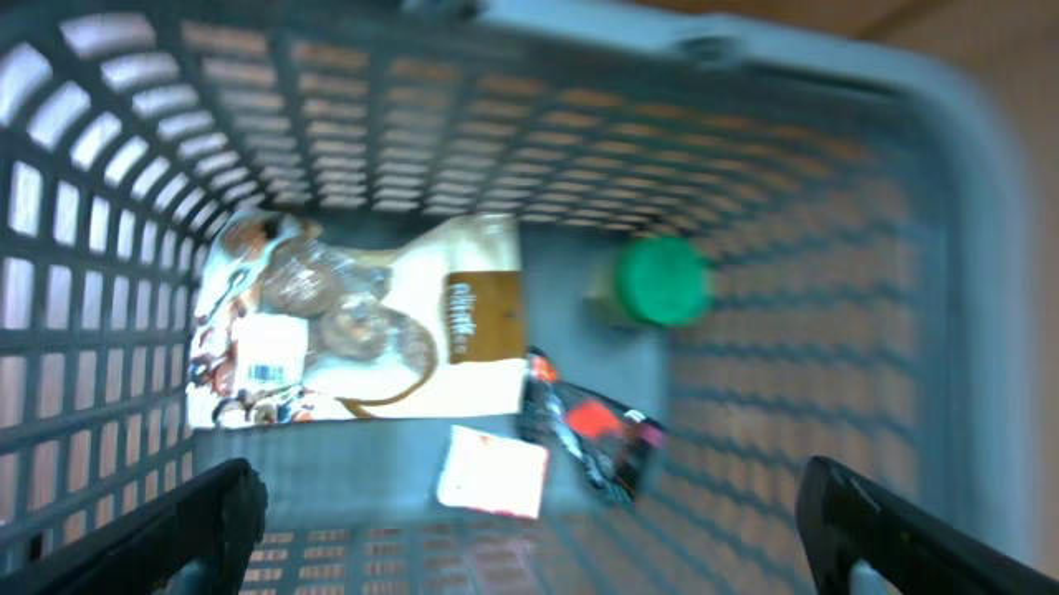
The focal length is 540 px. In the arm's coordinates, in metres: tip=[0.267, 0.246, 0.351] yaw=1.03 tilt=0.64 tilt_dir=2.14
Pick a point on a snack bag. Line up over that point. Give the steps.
Snack bag: at (366, 323)
Where the gripper would land: (393, 387)
Offset right in the picture ≈ -0.021 m
Offset up in the picture ≈ 0.047 m
Picture right, in the arm's axes = (cos(yaw), sin(yaw)) = (cos(1.03), sin(1.03)) = (0.515, 0.857)
Picture up, in the arm's axes = (-sin(yaw), cos(yaw)) = (-0.857, 0.515)
Move = offset right · picture right + offset up · picture up = -0.021 · (0.515, 0.857) + 0.047 · (-0.857, 0.515) = (-0.051, 0.006) m
Target = tip + move = (0.267, 0.246) + (-0.051, 0.006) = (0.216, 0.252) m
Distance to move = √((-0.051)² + 0.006²) = 0.051 m
Lined up before the move (within 0.02 m)? 0.051 ≥ 0.02, so no
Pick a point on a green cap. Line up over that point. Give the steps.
Green cap: at (662, 281)
Where the gripper would land: (393, 387)
Offset right in the picture ≈ 0.175 m
Offset up in the picture ≈ 0.077 m
Picture right, in the arm's axes = (cos(yaw), sin(yaw)) = (cos(1.03), sin(1.03)) = (0.515, 0.857)
Picture up, in the arm's axes = (-sin(yaw), cos(yaw)) = (-0.857, 0.515)
Move = offset right · picture right + offset up · picture up = 0.175 · (0.515, 0.857) + 0.077 · (-0.857, 0.515) = (0.024, 0.190) m
Target = tip + move = (0.267, 0.246) + (0.024, 0.190) = (0.291, 0.436) m
Distance to move = √(0.024² + 0.190²) = 0.192 m
Lined up before the move (within 0.02 m)? 0.192 ≥ 0.02, so no
